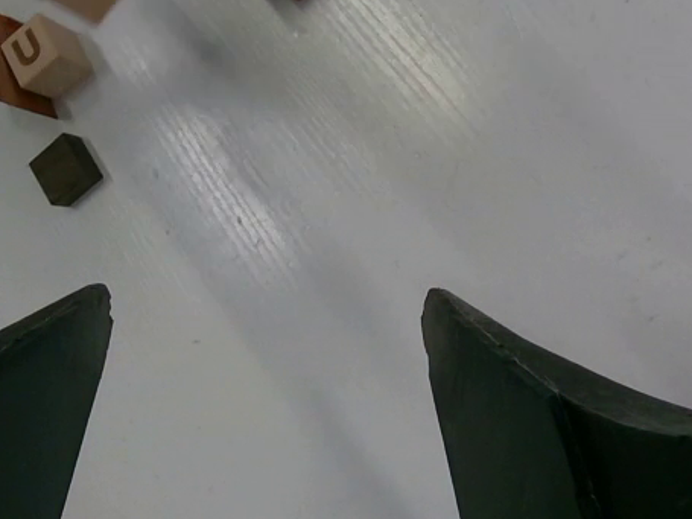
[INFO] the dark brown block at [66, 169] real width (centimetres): 3.1
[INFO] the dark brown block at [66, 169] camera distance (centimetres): 32.7
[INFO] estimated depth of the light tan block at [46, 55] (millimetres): 314
